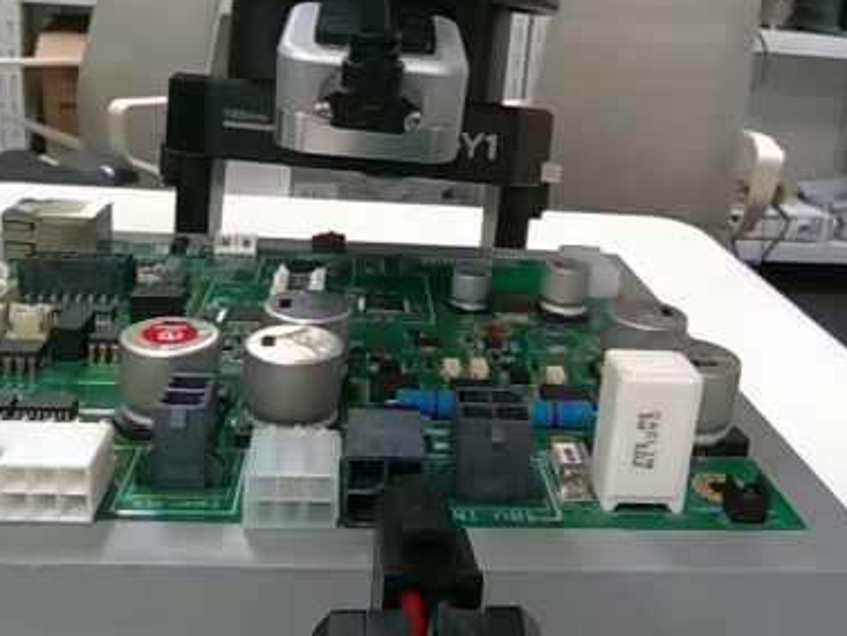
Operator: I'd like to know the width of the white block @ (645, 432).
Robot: 0.6 in
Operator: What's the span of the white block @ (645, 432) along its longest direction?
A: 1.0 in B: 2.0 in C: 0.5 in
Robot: A
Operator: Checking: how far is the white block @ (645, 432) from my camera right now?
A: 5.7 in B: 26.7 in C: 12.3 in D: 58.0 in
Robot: A
